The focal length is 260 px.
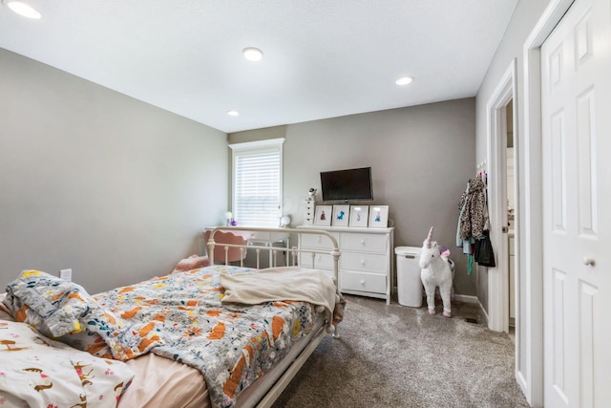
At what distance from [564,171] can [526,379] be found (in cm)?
121

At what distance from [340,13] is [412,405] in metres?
2.47

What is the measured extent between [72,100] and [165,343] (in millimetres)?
2807

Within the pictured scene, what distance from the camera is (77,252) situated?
2637 millimetres

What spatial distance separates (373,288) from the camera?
3.11 metres

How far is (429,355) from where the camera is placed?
6.45 feet

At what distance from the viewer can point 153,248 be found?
3352 millimetres

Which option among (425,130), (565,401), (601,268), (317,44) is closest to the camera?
(601,268)

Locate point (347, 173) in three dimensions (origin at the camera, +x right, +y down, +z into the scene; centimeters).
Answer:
(57, -42, 355)

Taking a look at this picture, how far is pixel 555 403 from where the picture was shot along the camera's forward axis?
4.27ft

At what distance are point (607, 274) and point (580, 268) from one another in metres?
0.17

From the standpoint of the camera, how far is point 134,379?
867 millimetres

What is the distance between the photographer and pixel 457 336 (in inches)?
88.5

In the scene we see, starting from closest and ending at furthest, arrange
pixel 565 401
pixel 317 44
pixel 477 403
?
pixel 565 401 < pixel 477 403 < pixel 317 44

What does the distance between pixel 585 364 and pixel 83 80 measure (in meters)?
4.25

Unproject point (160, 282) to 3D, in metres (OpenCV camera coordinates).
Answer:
(-1.09, 0.59, 1.97)

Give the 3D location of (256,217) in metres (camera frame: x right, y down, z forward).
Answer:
(-0.84, 0.23, 4.43)

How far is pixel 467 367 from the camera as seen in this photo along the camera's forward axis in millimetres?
1817

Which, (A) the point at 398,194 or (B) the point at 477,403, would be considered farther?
(A) the point at 398,194

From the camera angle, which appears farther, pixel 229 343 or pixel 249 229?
pixel 249 229

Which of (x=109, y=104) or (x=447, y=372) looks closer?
(x=447, y=372)

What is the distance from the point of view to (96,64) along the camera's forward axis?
7.88 feet

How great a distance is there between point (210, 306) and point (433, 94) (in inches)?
125
